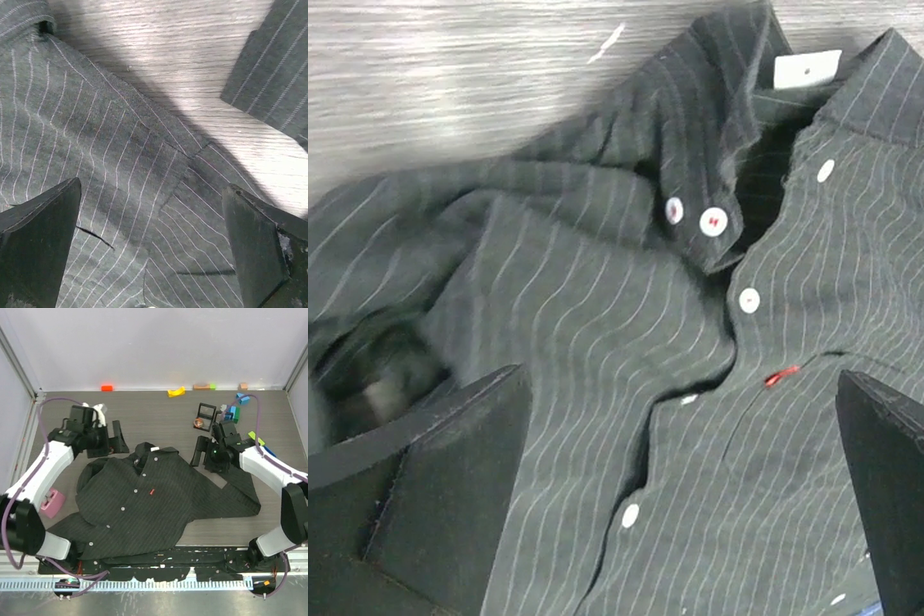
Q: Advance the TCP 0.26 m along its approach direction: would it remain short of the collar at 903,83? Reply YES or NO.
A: NO
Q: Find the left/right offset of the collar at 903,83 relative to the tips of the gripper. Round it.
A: right 0.11 m
